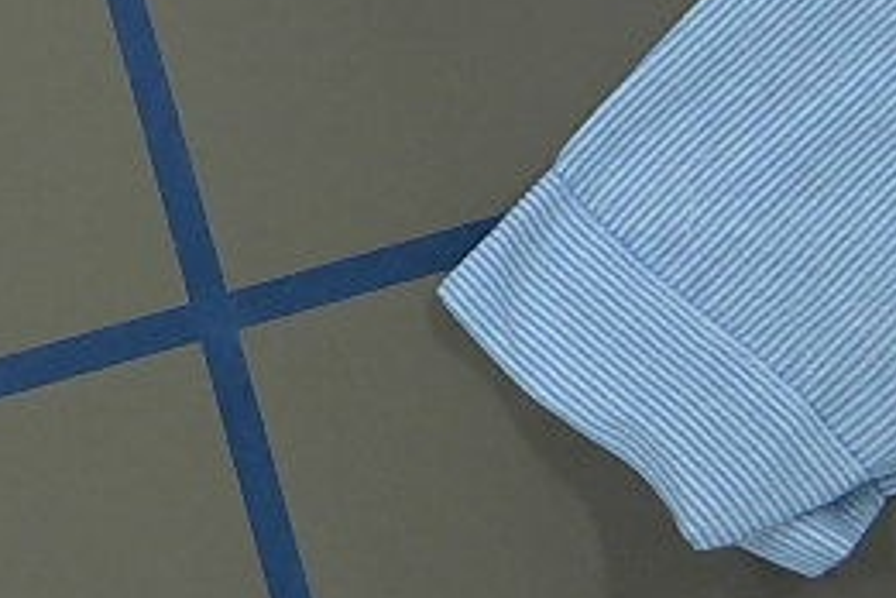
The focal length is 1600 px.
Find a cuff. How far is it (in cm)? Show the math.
Pixel: (571, 314)
Opposite edges: (490, 234), (799, 517)
Size in pixels = sqrt((799 - 490)^2 + (517 - 234)^2) = 419 px
Physical size: about 9.7 cm
Distance from the camera = focal length * physical size / size in pixels = 1600 * 9.7 / 419 = 37.0 cm
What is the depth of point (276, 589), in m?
0.399
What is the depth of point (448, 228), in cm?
41.1
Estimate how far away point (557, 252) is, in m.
0.404
